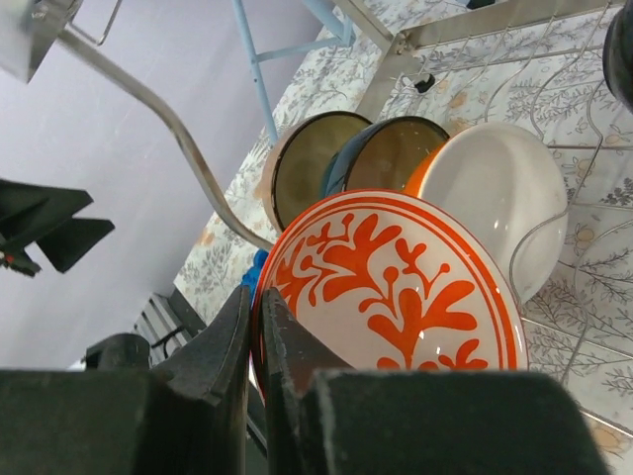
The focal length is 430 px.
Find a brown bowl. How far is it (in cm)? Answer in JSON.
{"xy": [315, 139], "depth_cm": 36.3}
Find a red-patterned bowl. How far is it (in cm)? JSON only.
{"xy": [390, 284], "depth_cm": 16.8}
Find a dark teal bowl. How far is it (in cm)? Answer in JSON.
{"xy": [376, 162], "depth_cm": 33.9}
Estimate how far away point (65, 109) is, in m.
0.69
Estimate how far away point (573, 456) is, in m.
0.03
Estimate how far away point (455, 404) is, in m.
0.03
